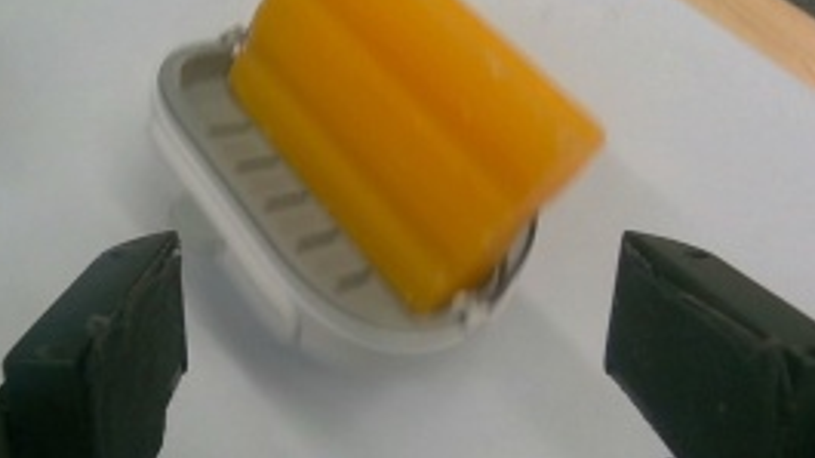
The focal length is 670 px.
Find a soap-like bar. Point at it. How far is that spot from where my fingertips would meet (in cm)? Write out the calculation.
Where the fingertips would meet: pixel (393, 278), depth ~ 11.2 cm
Soap-like bar: pixel (429, 136), depth ~ 18.6 cm
Ahead = object depth - fingertip depth = 18.6 - 11.2 = 7.4 cm
Right of the fingertips ~ 1.6 cm
Down from the fingertips ~ -3.5 cm
Distance = sqrt(ahead**2 + right**2 + down**2) = sqrt(7.4**2 + 1.6**2 + (-3.5)**2) = 8.3 cm
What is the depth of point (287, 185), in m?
0.210
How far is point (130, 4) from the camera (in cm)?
29.8
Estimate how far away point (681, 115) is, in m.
0.270
